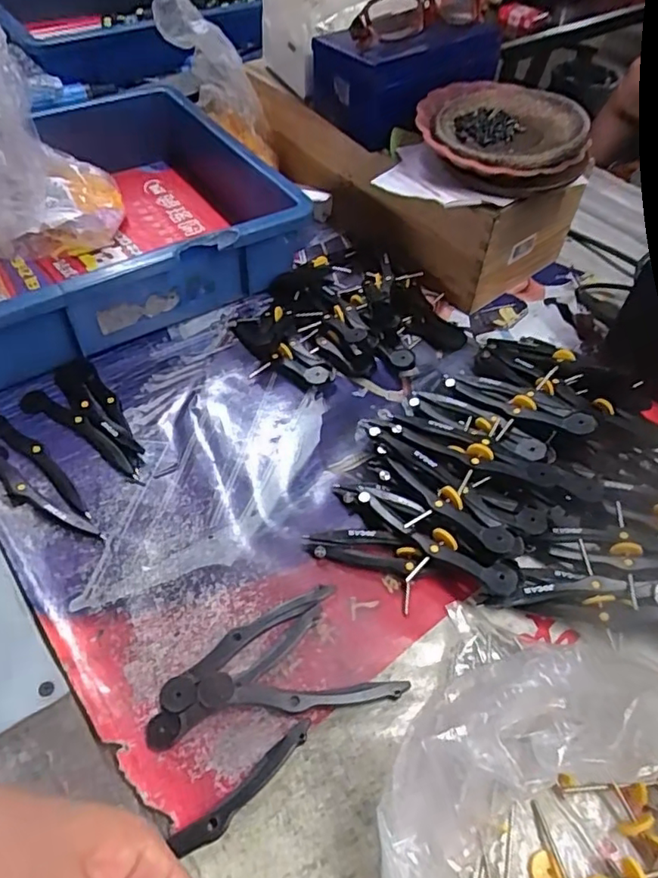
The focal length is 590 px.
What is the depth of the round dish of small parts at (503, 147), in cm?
47.0
